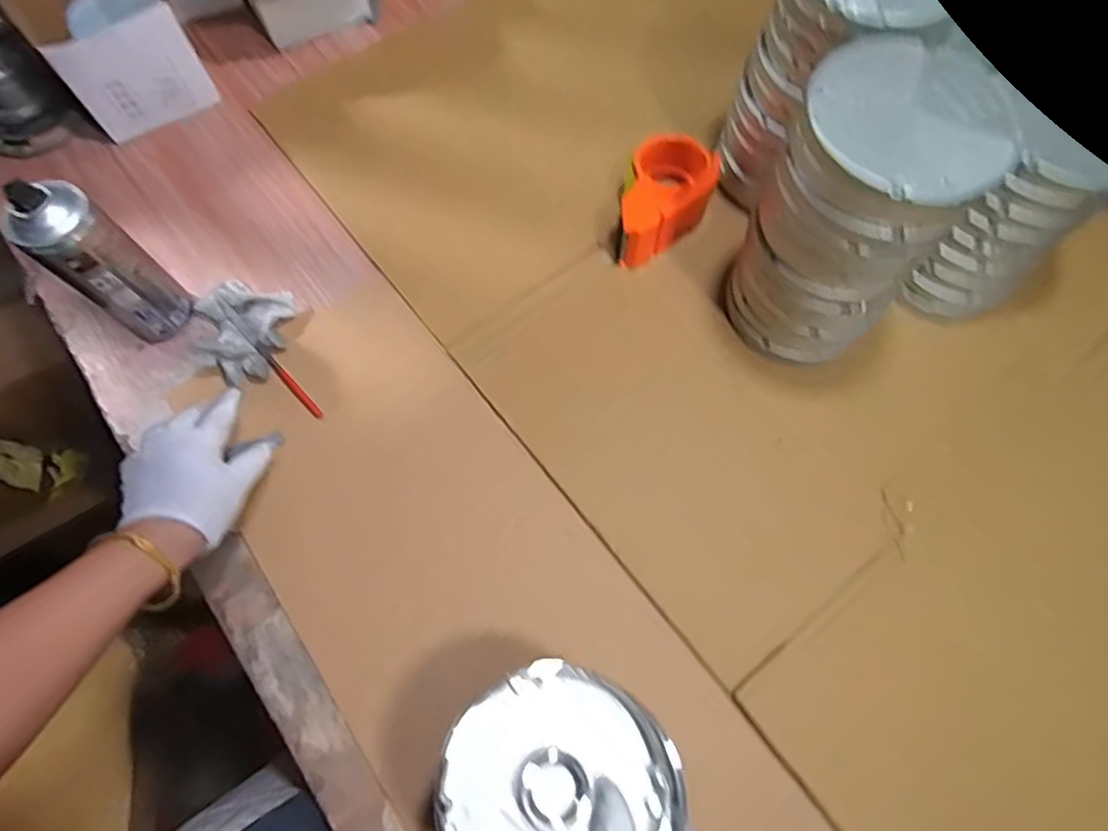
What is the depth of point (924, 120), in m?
0.392
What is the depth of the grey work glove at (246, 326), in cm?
57.1
